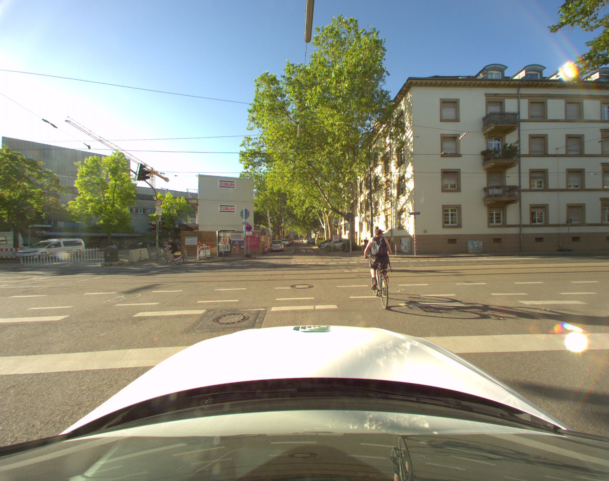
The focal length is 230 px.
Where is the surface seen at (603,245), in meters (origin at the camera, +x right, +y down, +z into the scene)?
(27.22, 0.55, 21.02)

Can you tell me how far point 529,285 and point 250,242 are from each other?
73.8 ft

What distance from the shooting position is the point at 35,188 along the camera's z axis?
21.3 m

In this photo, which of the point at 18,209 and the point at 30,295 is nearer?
the point at 30,295

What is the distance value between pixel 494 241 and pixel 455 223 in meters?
4.01

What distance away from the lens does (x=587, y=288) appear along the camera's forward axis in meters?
6.75

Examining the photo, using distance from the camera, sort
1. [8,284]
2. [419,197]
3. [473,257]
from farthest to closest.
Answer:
[419,197] → [473,257] → [8,284]

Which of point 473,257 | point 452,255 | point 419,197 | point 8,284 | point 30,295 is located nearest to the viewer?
point 30,295

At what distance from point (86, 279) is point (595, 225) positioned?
37.9 metres

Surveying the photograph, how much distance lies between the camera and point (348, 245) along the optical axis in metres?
24.9

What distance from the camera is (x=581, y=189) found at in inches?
820

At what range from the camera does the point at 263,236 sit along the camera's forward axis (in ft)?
92.2

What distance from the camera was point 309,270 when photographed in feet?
36.9

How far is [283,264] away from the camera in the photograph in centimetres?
1472

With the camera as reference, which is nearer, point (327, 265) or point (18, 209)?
point (327, 265)

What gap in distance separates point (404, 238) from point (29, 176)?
119 feet

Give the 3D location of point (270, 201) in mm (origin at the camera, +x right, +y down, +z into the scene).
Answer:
(-11841, -11420, 70407)

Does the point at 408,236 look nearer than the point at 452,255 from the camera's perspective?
No

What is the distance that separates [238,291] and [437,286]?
6106 mm

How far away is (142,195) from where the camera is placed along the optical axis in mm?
60248

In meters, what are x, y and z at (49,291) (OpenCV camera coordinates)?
(-8.44, 1.69, 7.43)

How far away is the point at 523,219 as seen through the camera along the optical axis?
20.7m

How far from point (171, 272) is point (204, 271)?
5.93 ft
